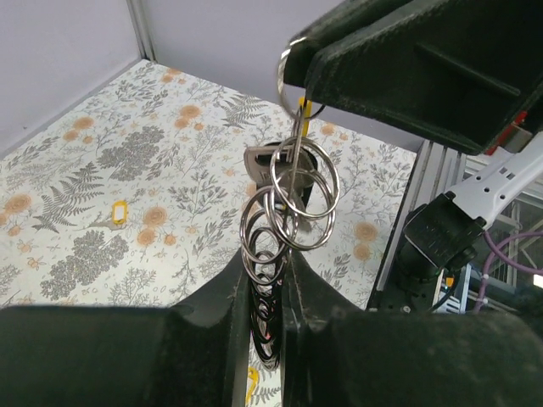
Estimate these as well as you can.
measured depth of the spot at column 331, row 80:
88 millimeters
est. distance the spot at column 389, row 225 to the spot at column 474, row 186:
182 millimeters
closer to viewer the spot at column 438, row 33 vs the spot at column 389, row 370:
The spot at column 389, row 370
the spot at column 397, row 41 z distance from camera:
90 millimeters
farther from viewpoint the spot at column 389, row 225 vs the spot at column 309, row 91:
The spot at column 389, row 225
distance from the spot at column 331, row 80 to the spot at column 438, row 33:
37 millimeters
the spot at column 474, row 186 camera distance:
402 millimeters
